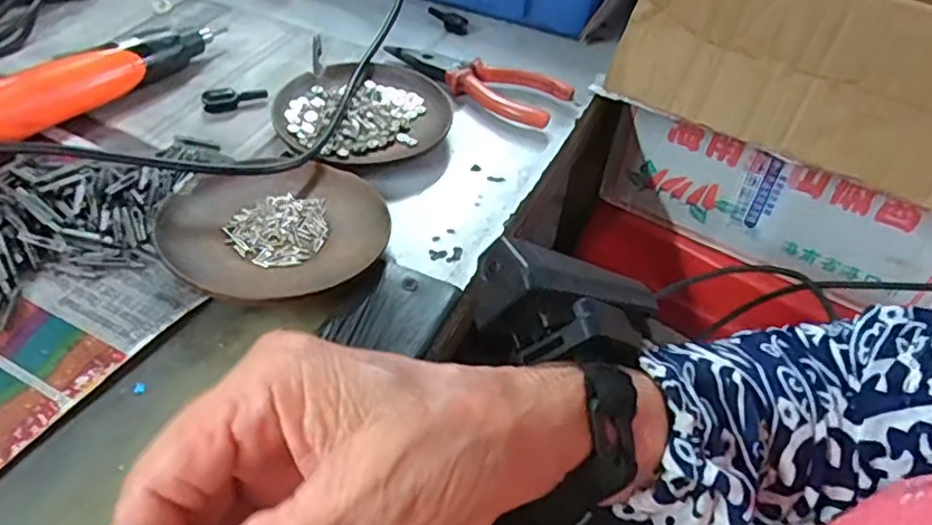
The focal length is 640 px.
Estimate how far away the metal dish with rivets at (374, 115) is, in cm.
43.2
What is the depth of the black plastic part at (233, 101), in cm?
43.6
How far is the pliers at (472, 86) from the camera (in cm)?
47.5
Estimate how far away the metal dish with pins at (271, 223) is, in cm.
34.1
